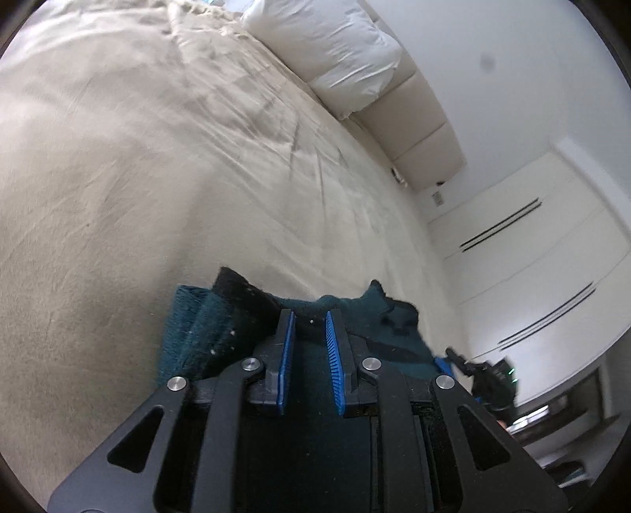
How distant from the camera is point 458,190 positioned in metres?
2.06

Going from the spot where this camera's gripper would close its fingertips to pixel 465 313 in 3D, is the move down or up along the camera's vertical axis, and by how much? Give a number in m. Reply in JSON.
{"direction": "down", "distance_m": 0.462}

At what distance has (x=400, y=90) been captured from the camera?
127.4cm

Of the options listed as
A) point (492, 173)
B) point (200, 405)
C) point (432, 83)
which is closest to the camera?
point (200, 405)

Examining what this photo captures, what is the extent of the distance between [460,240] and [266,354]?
2.48 metres

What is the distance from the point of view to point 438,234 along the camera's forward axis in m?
2.24

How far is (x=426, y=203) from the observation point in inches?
85.22

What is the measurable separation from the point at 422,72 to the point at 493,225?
1.53 metres

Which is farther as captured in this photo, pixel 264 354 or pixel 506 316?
pixel 506 316

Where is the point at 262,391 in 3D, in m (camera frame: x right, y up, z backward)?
(-0.015, -0.043, -0.069)

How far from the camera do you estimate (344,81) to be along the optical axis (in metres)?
0.68

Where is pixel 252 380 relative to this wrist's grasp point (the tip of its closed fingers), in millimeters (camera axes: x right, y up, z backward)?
(-18, -6, 58)

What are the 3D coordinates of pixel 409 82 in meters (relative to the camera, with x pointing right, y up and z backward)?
(0.676, 1.150, -1.226)

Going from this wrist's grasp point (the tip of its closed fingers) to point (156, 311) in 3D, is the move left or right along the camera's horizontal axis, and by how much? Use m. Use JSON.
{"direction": "left", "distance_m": 0.062}

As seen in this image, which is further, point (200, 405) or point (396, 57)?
point (396, 57)

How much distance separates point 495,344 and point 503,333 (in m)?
0.11

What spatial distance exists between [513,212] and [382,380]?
8.625 feet

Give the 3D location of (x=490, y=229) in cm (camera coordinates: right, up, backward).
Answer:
(174.2, 24.5, -186.5)

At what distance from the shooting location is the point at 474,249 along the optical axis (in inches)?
75.54

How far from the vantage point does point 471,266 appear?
73.87 inches

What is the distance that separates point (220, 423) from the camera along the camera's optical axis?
0.167 feet

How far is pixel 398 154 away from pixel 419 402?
188.9 centimetres

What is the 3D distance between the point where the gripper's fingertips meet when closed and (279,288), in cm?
3.9

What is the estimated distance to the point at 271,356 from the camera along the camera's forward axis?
84 millimetres

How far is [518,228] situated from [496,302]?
2.462ft

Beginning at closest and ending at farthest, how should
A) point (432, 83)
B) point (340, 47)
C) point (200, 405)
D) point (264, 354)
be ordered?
point (200, 405)
point (264, 354)
point (340, 47)
point (432, 83)
